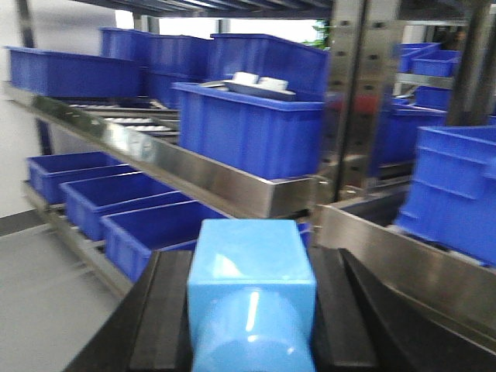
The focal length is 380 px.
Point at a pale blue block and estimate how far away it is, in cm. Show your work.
Location: (252, 287)
Edge pixels: (187, 295), (315, 295)
Apparent size = 315 - 187 = 128 px
Physical size ≈ 3.1 cm
Depth = focal length · physical size / apparent size = 380 · 3.1 / 128 = 9.2 cm
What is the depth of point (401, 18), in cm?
65.8
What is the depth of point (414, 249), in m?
0.539
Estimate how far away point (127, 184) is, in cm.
210.5
